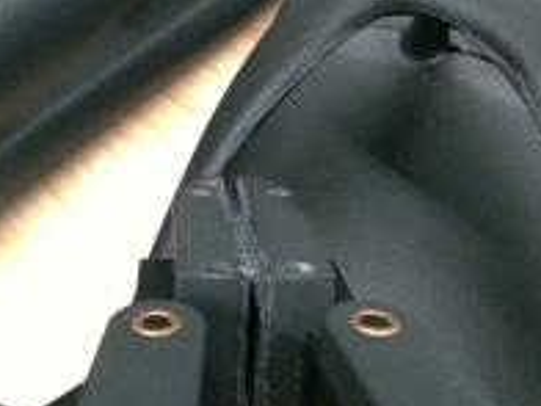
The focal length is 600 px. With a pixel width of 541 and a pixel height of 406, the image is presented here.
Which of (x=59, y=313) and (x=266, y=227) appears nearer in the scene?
(x=266, y=227)

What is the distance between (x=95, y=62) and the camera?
16.7 cm

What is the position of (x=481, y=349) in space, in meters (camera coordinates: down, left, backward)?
(0.031, -0.044, -0.134)

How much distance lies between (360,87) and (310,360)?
0.378ft

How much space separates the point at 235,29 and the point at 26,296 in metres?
0.11

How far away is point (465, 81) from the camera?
0.17 m

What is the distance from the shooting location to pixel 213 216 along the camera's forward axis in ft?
0.30

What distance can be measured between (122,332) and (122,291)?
9.8 cm

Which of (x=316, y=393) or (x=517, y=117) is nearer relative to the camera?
(x=316, y=393)

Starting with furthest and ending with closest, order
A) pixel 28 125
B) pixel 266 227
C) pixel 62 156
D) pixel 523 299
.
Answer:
pixel 62 156, pixel 28 125, pixel 523 299, pixel 266 227

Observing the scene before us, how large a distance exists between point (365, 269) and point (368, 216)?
0.054ft

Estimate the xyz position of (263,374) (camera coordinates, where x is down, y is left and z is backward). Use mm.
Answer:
(23, 1, -81)

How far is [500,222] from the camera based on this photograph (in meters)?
0.15

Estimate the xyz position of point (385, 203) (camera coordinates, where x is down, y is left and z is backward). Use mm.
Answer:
(0, -29, -164)

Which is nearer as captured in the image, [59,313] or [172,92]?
[59,313]

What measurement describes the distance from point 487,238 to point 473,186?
0.02 meters

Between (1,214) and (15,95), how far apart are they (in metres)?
0.04

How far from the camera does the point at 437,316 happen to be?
5.55 inches

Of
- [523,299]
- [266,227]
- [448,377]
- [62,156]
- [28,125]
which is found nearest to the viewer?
[448,377]

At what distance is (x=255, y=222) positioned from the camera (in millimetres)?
90

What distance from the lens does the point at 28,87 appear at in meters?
0.15

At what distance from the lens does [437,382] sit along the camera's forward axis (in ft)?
0.21

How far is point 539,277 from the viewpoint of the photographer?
141 millimetres
